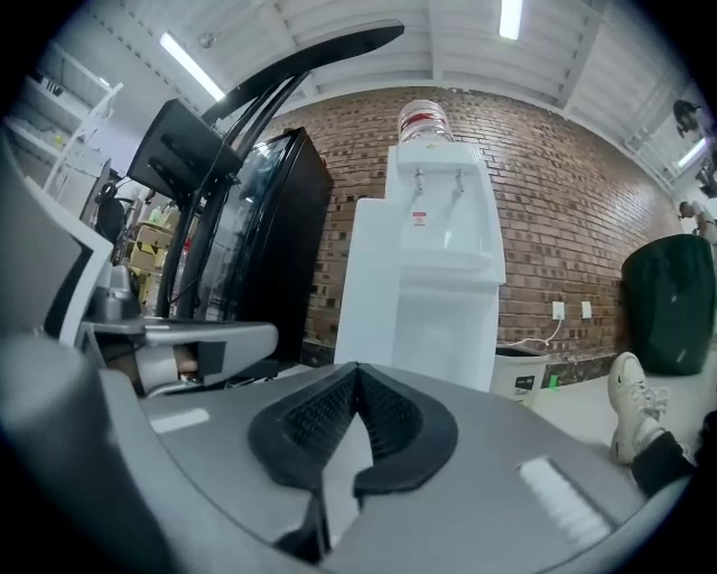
sensor-to-spot at pixel (251, 348) distance:
3.9 inches
the spot at pixel (227, 246) camera distance:
19.6 inches
d(the spot at pixel (417, 190), the spot at pixel (251, 348)):
19.9 inches
the spot at pixel (239, 368) depth from viewpoint:
3.5 inches
the spot at pixel (468, 235)–the spot at pixel (239, 368) distance:
18.7 inches
depth order the spot at pixel (468, 235) vs the spot at pixel (315, 127) - farther:
The spot at pixel (315, 127)
the spot at pixel (427, 188) camera distance:
16.6 inches
3D dist the spot at pixel (315, 127) to the spot at pixel (427, 188):
56.0 inches
